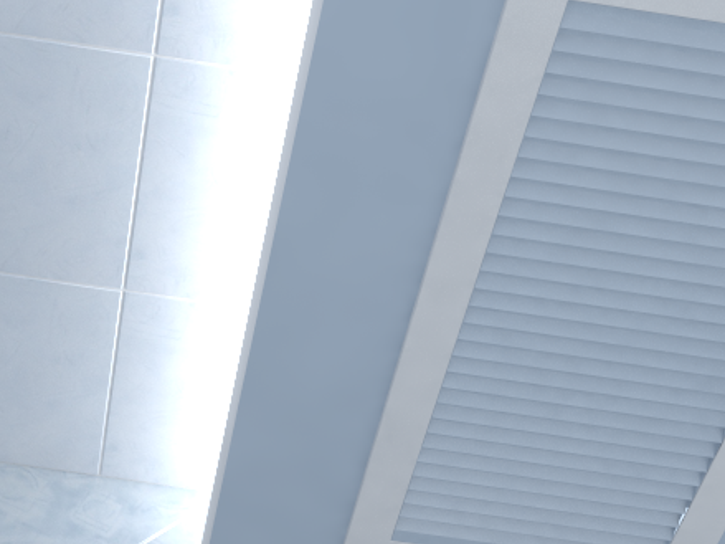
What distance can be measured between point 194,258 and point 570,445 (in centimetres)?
46

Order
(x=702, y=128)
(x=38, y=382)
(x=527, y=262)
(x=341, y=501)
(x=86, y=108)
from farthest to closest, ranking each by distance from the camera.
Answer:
(x=38, y=382), (x=341, y=501), (x=86, y=108), (x=527, y=262), (x=702, y=128)

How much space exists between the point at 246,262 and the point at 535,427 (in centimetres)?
37

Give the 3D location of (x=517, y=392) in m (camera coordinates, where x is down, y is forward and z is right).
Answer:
(0.12, 1.54, 0.16)

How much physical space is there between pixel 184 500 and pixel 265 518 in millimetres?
283

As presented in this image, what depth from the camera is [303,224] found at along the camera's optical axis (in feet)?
4.57

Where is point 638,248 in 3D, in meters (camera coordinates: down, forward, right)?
(-0.02, 1.41, 0.26)

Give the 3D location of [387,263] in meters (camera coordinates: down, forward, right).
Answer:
(-0.01, 1.43, 0.02)

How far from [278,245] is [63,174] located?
0.32 metres

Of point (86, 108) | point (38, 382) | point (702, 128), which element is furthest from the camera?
point (38, 382)

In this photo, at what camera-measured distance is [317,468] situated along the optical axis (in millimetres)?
1622

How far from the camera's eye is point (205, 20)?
4.83 ft

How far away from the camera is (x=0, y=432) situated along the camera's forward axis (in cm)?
187

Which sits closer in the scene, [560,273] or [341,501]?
[560,273]

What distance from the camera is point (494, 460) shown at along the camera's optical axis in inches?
63.5

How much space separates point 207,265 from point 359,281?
0.30 m

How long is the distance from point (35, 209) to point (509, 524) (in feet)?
2.09

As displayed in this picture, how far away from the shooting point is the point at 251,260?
1685 mm

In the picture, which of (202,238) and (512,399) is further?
(202,238)

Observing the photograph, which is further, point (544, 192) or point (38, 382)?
point (38, 382)

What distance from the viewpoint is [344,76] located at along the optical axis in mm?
1286

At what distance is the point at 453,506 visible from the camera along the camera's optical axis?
1653 millimetres

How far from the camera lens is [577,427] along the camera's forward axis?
1.58 m
